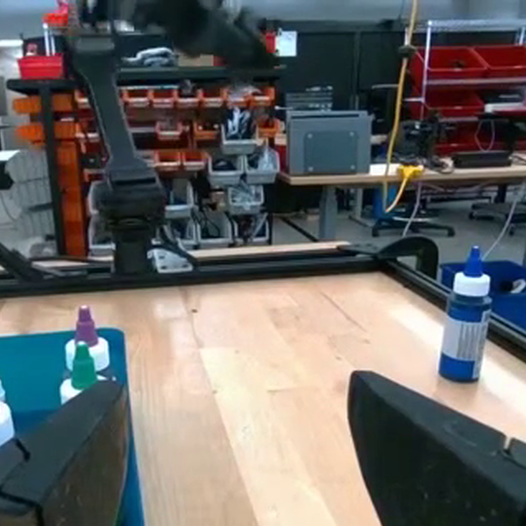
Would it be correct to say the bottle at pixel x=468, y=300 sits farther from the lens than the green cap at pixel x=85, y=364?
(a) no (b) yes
(b) yes
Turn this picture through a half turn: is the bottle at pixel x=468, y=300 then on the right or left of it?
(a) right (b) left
(b) left
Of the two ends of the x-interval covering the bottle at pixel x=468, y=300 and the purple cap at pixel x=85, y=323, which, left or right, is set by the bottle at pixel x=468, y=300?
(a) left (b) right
(b) right
